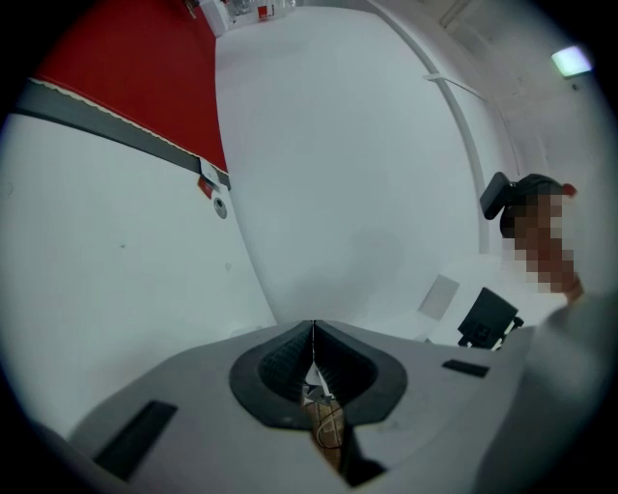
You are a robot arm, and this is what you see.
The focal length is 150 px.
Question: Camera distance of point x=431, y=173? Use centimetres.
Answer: 47.8 cm

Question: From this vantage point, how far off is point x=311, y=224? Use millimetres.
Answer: 484 mm

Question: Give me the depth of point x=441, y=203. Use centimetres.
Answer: 50.6 cm

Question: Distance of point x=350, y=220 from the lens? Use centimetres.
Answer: 49.1 cm

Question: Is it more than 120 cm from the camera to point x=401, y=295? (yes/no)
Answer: No

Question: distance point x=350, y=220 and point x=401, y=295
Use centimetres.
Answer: 41.3 cm

